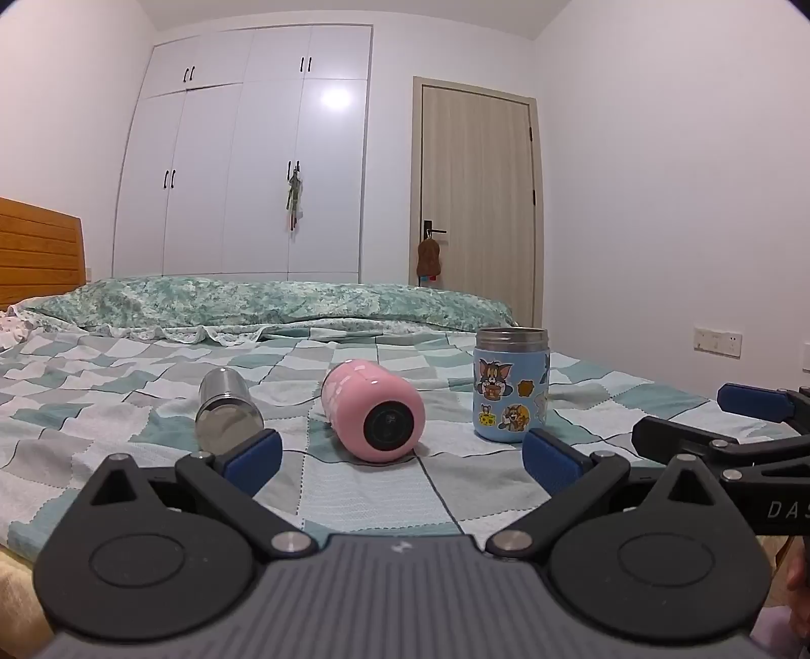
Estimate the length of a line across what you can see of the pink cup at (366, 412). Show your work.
True size ≈ 7.7 cm
Edge pixels: (335, 431), (412, 386)
Apparent size = √((412 - 335)² + (431 - 386)²) = 89 px
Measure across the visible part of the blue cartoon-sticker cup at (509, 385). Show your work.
True size ≈ 7.7 cm
Edge pixels: (473, 385), (548, 385)
Apparent size = 548 - 473 = 75 px
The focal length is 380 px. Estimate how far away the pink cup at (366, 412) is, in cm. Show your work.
Depth = focal length · true size / apparent size = 380 · 7.7 / 89 = 32.9 cm
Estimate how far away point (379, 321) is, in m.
1.059
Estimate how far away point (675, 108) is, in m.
1.148
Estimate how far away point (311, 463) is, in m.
0.290
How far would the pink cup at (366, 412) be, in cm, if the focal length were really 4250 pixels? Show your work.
Depth = focal length · true size / apparent size = 4250 · 7.7 / 89 = 367.7 cm
